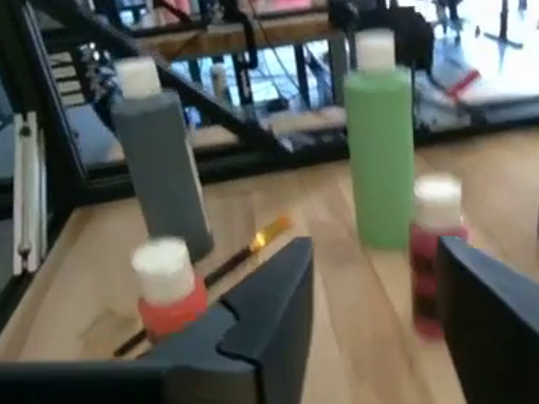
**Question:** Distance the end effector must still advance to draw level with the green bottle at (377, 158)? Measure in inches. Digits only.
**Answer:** 9.8

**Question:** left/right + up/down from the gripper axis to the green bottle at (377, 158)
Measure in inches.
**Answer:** right 0.7 / down 2.3

